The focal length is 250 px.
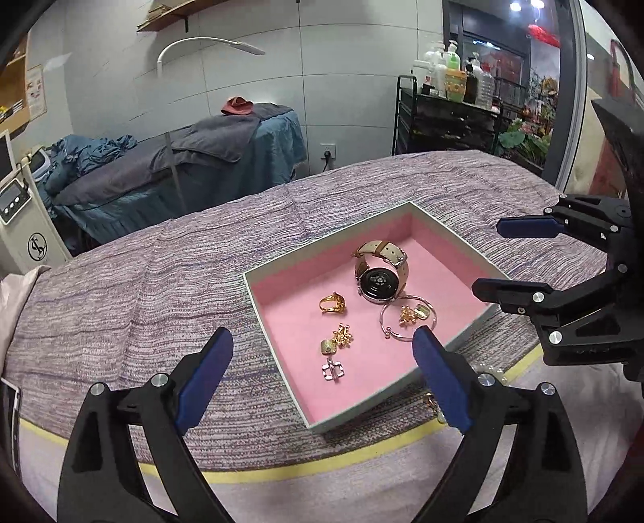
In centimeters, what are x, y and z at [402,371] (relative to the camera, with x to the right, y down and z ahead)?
(6.7, 9.3, 18.3)

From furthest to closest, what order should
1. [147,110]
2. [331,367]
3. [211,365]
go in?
[147,110], [331,367], [211,365]

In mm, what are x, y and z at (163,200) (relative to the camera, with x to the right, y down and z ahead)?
(-598, -225, 782)

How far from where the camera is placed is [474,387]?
2.55 inches

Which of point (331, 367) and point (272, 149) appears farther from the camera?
point (272, 149)

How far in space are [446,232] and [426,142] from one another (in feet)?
2.30

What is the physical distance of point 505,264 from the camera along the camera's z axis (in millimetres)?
233

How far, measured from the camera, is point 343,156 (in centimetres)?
132.7

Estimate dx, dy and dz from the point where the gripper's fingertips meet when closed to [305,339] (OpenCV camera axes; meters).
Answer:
(-0.014, 0.038, 0.085)

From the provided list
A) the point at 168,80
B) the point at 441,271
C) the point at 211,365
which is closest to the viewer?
the point at 211,365

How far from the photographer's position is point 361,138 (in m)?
1.24

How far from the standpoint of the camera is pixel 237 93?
1.11 meters

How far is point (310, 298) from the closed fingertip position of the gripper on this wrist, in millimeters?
117

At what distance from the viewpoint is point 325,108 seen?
1.15m

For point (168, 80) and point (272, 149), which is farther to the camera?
point (168, 80)

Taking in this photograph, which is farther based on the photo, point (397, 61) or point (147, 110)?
point (147, 110)

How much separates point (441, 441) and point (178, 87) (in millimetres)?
1812

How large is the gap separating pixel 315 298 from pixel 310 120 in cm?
124.5

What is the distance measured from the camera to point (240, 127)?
0.69m

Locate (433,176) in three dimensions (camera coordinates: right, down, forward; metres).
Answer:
(0.197, -0.146, 0.387)

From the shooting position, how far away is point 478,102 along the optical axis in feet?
2.08

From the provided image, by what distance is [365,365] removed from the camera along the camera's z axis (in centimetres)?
19.2

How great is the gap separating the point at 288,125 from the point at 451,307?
36.41 inches

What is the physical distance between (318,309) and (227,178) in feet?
2.20

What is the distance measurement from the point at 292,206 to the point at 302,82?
1.09m

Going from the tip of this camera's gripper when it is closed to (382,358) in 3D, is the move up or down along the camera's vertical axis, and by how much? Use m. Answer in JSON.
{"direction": "down", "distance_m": 0.049}

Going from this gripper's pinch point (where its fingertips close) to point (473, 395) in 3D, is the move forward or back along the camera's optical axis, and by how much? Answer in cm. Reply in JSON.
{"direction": "back", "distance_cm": 6.8}
